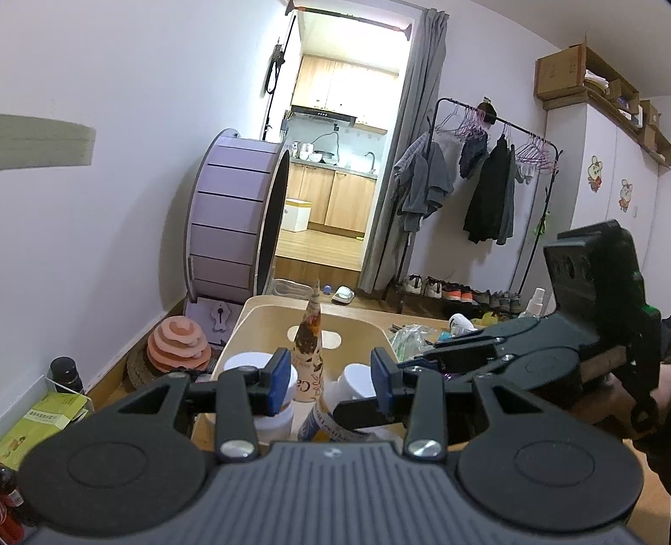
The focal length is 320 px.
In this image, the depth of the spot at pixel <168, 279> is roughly 122.0 cm.
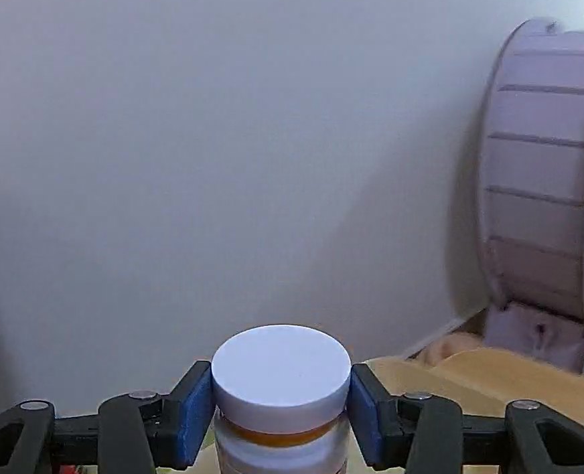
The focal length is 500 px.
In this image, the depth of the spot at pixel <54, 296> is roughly 68.2 cm.
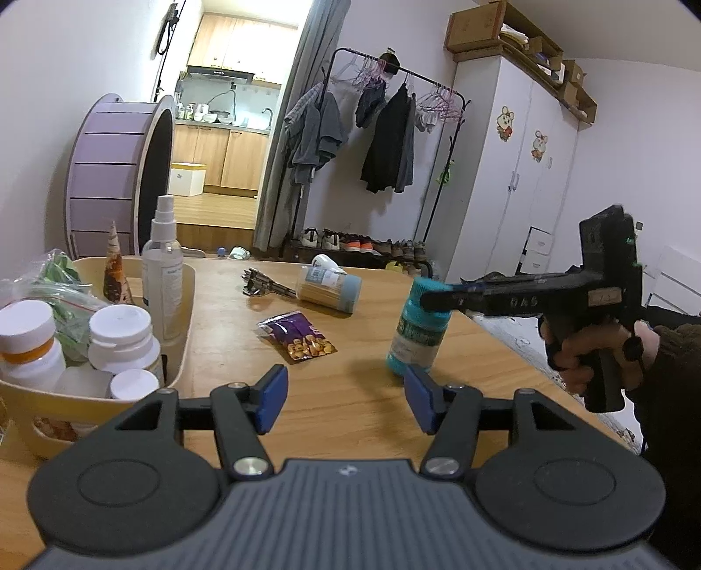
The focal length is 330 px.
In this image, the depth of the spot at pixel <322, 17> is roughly 159.4 cm.
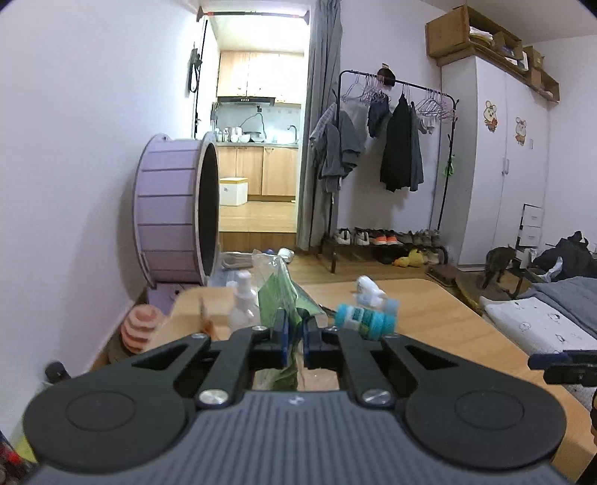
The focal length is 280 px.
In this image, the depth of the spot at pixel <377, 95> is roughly 171.9 cm.
